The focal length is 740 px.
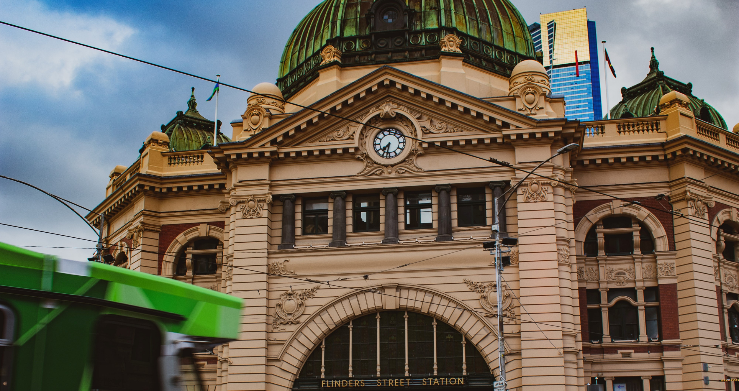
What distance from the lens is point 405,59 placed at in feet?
123

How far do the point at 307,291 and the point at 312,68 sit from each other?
562 inches

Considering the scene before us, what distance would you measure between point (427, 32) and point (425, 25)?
0.70m

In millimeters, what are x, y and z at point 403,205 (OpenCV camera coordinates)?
(1475, 451, 31812)

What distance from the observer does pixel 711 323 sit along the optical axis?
1220 inches

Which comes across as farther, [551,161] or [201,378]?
[551,161]

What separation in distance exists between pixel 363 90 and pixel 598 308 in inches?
557

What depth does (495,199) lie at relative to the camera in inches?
971

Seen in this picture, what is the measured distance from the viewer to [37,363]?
9.53 m

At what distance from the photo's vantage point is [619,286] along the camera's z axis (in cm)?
3259

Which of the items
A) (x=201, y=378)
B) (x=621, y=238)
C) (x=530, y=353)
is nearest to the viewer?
(x=201, y=378)

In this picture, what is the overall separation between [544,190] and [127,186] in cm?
2110

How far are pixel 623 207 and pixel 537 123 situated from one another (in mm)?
6303

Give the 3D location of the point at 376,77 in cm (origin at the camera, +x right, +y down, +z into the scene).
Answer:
(32, -514, 3212)

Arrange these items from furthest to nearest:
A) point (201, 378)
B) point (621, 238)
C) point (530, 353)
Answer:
point (621, 238), point (530, 353), point (201, 378)

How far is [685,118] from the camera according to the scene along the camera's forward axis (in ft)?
110

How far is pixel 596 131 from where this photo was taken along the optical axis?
3450cm

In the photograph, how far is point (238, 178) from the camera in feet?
108

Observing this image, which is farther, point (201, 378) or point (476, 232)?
point (476, 232)

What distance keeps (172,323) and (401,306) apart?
1983cm

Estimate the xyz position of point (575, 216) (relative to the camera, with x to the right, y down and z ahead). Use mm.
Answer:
(9292, 952, 33312)

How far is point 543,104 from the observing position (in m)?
31.5
